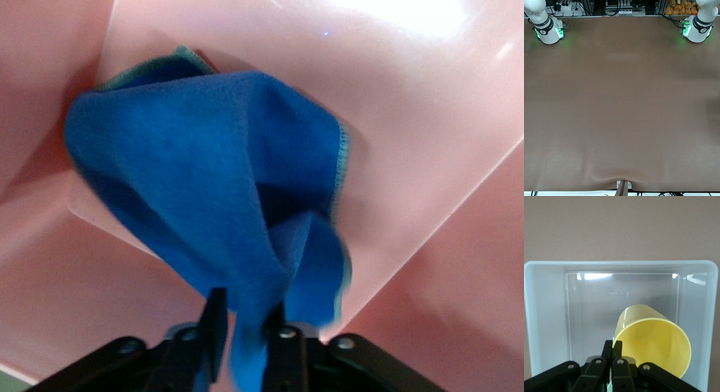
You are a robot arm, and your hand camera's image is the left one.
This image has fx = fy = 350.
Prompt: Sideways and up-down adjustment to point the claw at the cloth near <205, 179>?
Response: left 1.6 cm, up 6.2 cm

